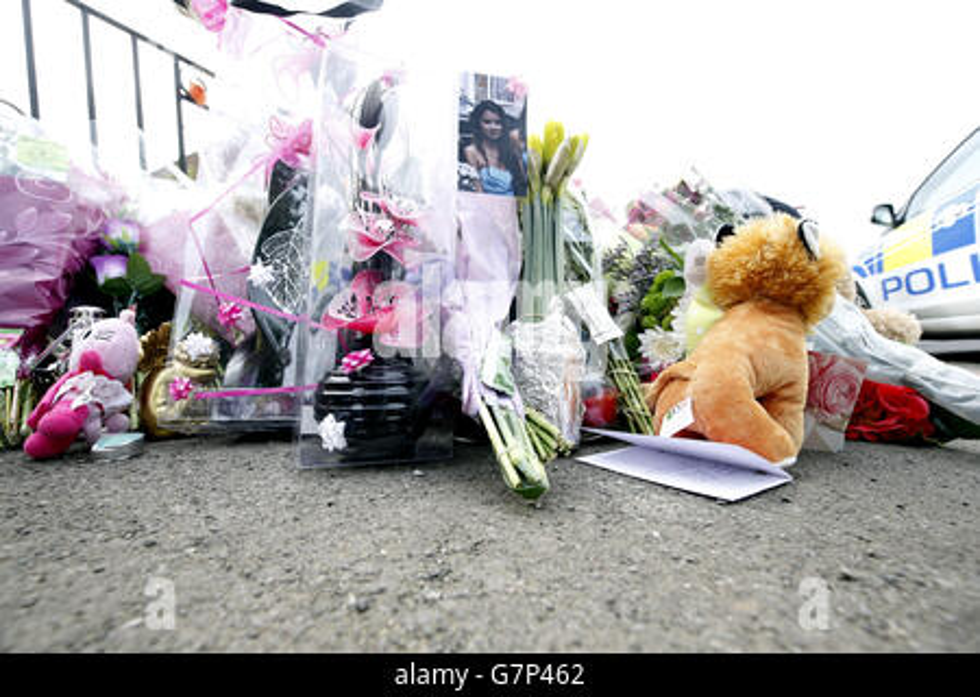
For a 4.1 inches opening, is the flower wrapped in cellophane at column 377, row 266 narrow enough? Yes or no?
no
Compare the small soft toy at column 754, row 338 with the flower wrapped in cellophane at column 377, row 266 and say which is bigger.
the flower wrapped in cellophane
Distance of the envelope on ground from the lens?
around 18.7 inches
The photo in plastic sleeve — how long is it?
around 5.2 inches
